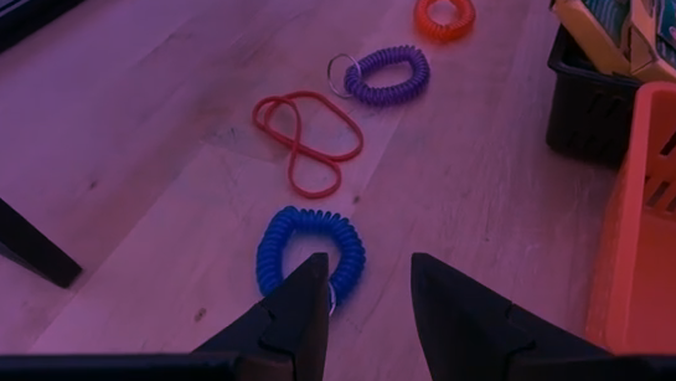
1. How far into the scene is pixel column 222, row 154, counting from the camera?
8.4 inches.
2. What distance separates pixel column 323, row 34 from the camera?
11.1 inches.
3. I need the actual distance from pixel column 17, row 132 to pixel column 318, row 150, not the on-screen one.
7.3 inches.
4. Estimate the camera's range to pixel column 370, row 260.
6.7 inches.
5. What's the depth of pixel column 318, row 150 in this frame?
8.3 inches.
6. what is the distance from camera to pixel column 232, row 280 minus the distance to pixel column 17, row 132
-2.7 inches.
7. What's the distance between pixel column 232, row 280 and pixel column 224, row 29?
8.1 inches.
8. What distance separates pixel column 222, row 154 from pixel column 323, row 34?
4.9 inches.
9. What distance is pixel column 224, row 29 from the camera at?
11.6 inches.
